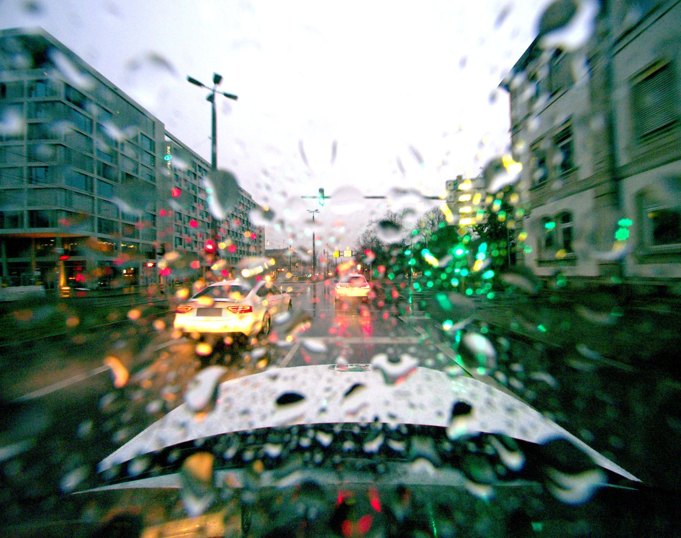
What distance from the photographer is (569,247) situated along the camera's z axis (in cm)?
1127

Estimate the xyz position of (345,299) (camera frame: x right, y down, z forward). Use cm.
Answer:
(2, 150, 1217)

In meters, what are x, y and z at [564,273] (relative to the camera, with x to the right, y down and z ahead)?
(9.78, 0.28, 11.36)

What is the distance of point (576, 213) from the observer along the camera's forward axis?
10.7 metres

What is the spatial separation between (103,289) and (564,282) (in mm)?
51690

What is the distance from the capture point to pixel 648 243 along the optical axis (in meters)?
8.43

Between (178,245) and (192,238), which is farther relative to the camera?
(192,238)

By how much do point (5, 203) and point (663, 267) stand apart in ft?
215

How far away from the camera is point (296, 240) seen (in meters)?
44.9

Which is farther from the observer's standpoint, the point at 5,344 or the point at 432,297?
the point at 432,297

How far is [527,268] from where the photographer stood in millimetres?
13720

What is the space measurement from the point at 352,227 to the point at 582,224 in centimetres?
5552

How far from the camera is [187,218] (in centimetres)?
6153

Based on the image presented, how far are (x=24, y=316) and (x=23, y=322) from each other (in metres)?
2.34

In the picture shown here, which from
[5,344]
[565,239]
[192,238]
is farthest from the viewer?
[192,238]

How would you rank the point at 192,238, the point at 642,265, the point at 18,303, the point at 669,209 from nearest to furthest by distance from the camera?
the point at 669,209 < the point at 642,265 < the point at 18,303 < the point at 192,238

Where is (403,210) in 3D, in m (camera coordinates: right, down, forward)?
(2.95, -2.87, 12.92)

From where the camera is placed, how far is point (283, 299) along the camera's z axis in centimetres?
786

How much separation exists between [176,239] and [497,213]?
63.4m

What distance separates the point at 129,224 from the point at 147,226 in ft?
12.4

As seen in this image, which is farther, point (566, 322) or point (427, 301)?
point (427, 301)

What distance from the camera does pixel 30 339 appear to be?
5698 mm

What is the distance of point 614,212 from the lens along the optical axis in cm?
914
